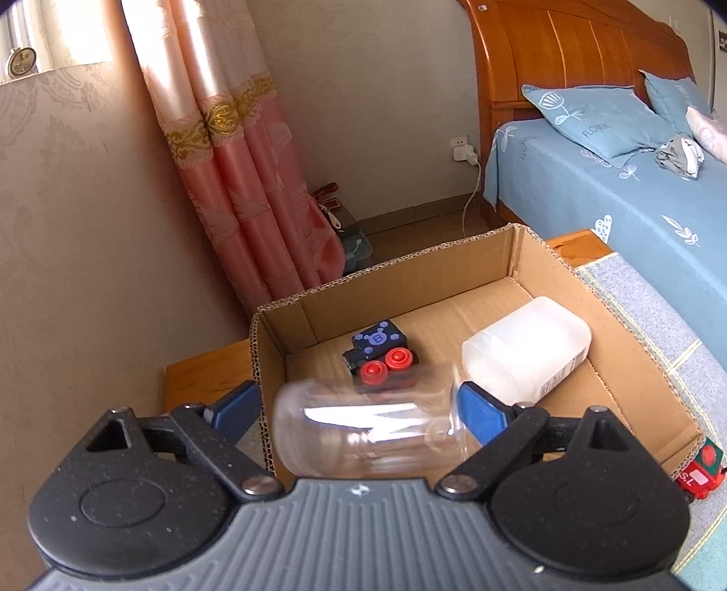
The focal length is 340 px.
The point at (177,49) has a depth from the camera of 31.2 cm.
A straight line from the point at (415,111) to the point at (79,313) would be 123.0 cm long.
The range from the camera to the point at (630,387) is 18.5 cm.
